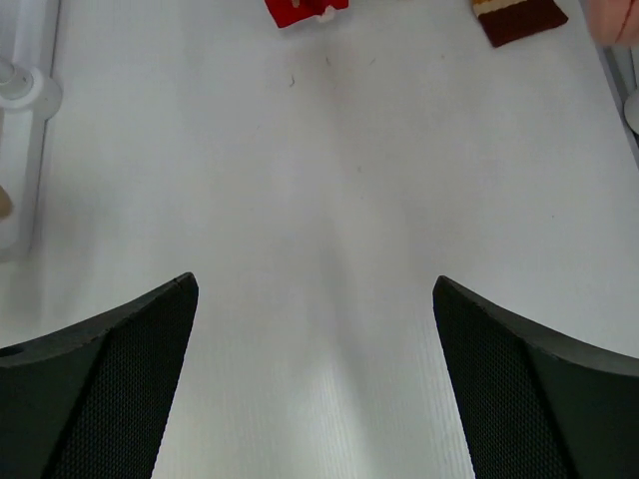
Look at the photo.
> Could you work out the distance between the surface at (232, 107) and the surface at (515, 26)? Round it.
The vector from the surface at (232, 107) to the surface at (515, 26) has a length of 29 cm.
> Could you work out the distance between the surface at (613, 328) and the surface at (501, 388)? Round it.
The vector from the surface at (613, 328) to the surface at (501, 388) has a length of 28 cm.
> Could you work out the distance between the surface at (527, 357) and the surface at (451, 65)? Round it.
The vector from the surface at (527, 357) to the surface at (451, 65) has a length of 37 cm.
> From where this photo was taken, how far away is the surface at (515, 26)? Round it.
The distance from the camera to the surface at (515, 26) is 38 cm.
